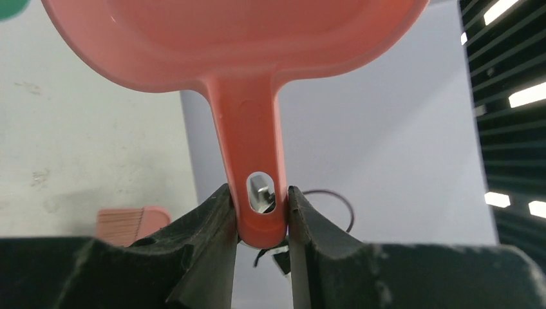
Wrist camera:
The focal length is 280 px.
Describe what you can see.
A dark two-fingered gripper holds a glossy orange-pink object by its narrow end, which has a hole in it, with pale surfaces, a dark cable and bright lights behind.
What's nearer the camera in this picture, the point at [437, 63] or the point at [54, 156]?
The point at [54, 156].
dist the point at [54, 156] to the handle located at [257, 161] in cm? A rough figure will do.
Straight line: 49 cm.
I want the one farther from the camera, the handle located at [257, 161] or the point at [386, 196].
Looks like the point at [386, 196].
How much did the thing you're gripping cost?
Can't tell from the photo.
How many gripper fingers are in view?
Two.
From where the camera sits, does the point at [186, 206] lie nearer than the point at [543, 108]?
Yes
